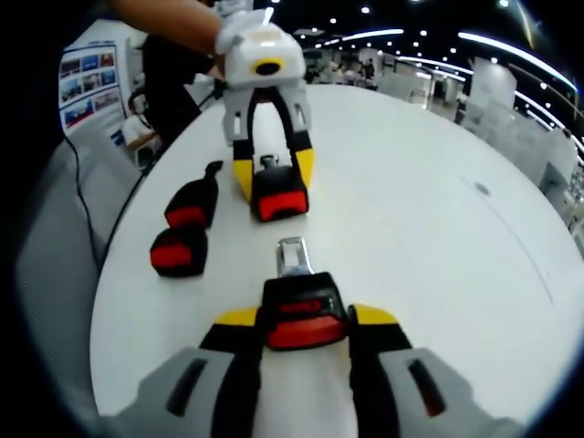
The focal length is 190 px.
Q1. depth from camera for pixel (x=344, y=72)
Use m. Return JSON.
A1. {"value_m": 4.102}

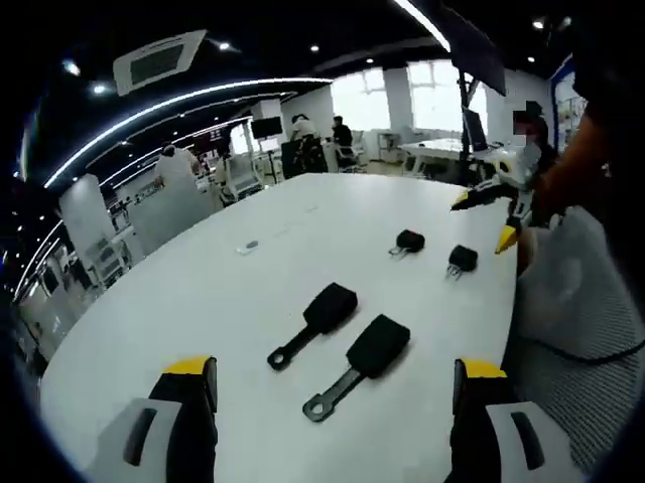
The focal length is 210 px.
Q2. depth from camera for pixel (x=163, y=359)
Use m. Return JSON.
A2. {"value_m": 0.211}

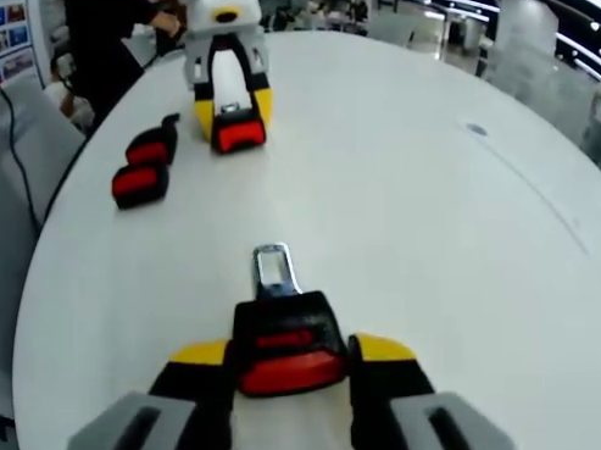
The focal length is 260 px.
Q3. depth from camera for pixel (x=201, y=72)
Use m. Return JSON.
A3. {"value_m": 0.237}

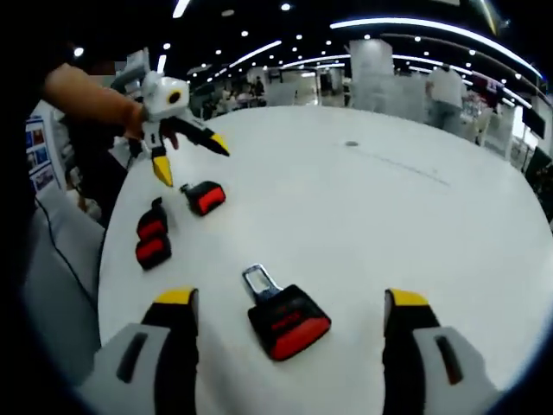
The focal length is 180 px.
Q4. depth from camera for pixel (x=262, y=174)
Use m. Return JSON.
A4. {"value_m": 0.341}

